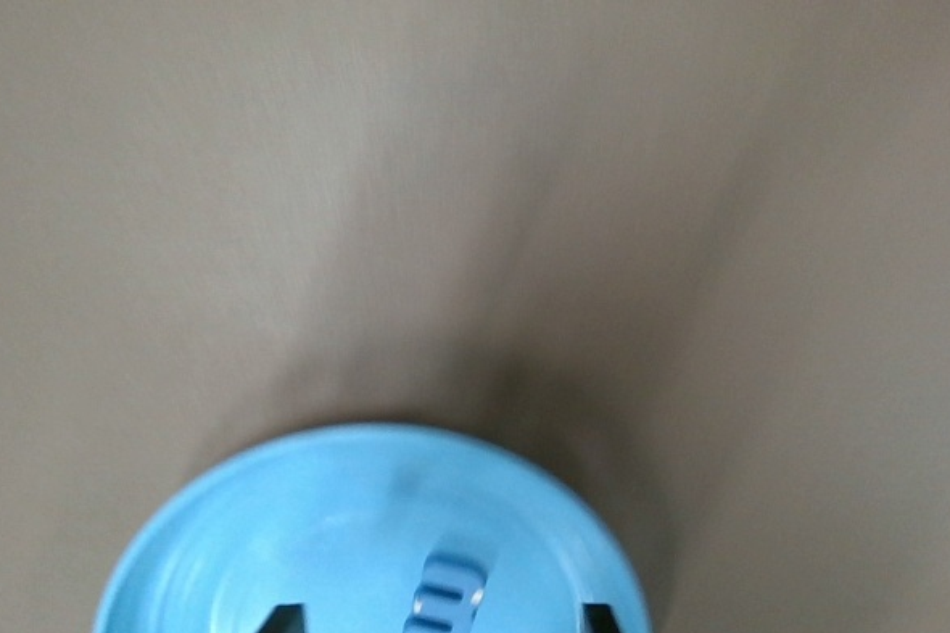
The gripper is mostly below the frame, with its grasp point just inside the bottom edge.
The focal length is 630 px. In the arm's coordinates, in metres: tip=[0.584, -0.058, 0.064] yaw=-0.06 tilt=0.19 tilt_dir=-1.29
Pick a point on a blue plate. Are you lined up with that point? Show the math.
Blue plate: at (443, 564)
Where the gripper would land: (442, 520)
Gap right in the picture: about -0.001 m
Gap up in the picture: about -0.017 m
Picture right, in the arm's axes = (cos(yaw), sin(yaw)) = (cos(-0.06), sin(-0.06)) = (0.998, -0.060)
Picture up, in the arm's axes = (-sin(yaw), cos(yaw)) = (0.060, 0.998)
Move = gap right * picture right + gap up * picture up = -0.001 * (0.998, -0.060) + (-0.017) * (0.060, 0.998) = (-0.002, -0.017) m
New position = tip + move = (0.584, -0.058) + (-0.002, -0.017) = (0.582, -0.075) m
Distance to move = sqrt((-0.002)^2 + (-0.017)^2) = 0.017 m
Lined up (within 0.02 m)? 0.017 < 0.02, so yes
